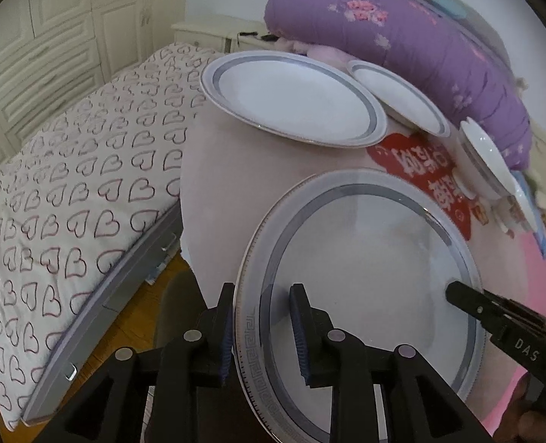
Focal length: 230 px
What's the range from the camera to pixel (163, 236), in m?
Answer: 0.928 metres
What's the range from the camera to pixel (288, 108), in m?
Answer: 0.221 metres
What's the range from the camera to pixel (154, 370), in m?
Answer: 0.059 metres
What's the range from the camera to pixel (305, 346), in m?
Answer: 0.075 metres
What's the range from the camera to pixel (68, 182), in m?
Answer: 0.784 metres
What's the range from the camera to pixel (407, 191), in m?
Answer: 0.171 metres
